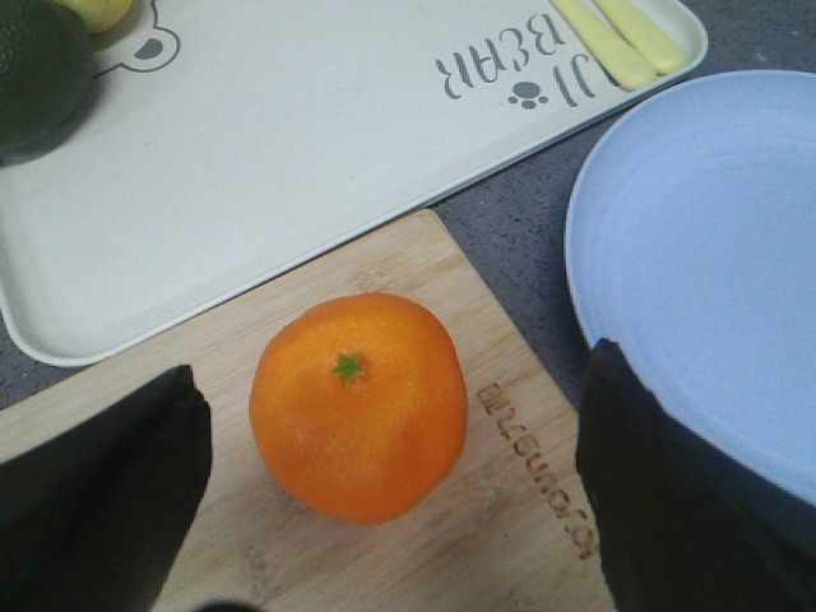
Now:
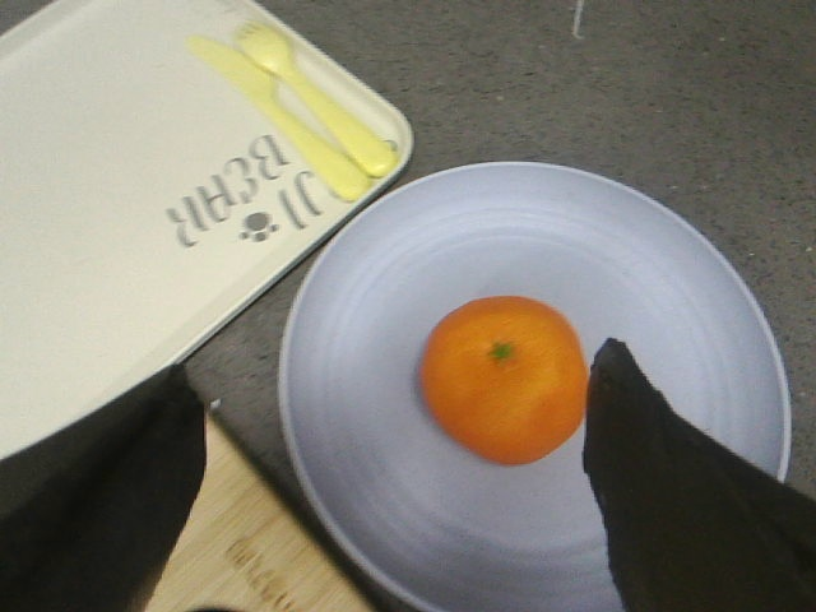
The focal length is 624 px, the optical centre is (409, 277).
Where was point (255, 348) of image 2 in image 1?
[510, 209]
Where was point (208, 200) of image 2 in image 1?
[478, 60]
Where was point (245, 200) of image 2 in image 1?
[516, 68]
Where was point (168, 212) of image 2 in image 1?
[436, 62]
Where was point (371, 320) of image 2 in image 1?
[645, 210]
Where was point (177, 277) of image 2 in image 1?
[438, 123]
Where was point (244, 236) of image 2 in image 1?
[511, 101]
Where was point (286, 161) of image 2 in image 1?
[563, 41]
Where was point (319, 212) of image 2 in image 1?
[593, 94]
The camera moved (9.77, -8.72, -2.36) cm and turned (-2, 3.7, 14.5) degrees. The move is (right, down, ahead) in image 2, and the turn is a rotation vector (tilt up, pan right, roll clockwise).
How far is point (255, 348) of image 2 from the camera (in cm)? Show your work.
Same point in image 1: (510, 209)
Lens distortion: small
With the camera's turn undone = (510, 209) rotated by (2, -3.7, -14.5) degrees = (447, 170)
Shift in x = 447 - 255 = 192 px
Pixels from centre = 447 - 409 = 38 px
Depth = (focal length × move right - pixels from centre × move ahead) / shift = (624 × 9.77 - 38 × (-2.36)) / 192 = (6096.48 - (-89.68)) / 192 = 6186.16 / 192 = 32.2 cm
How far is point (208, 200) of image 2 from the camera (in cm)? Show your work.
Same point in image 1: (478, 60)
Lens distortion: small
With the camera's turn undone = (478, 60) rotated by (2, -3.7, -14.5) degrees = (379, 31)
Shift in x = 379 - 208 = 171 px
Pixels from centre = 379 - 409 = -30 px
Depth = (focal length × move right - pixels from centre × move ahead) / shift = (624 × 9.77 - (-30) × (-2.36)) / 171 = (6096.48 - 70.8) / 171 = 6025.68 / 171 = 35.2 cm
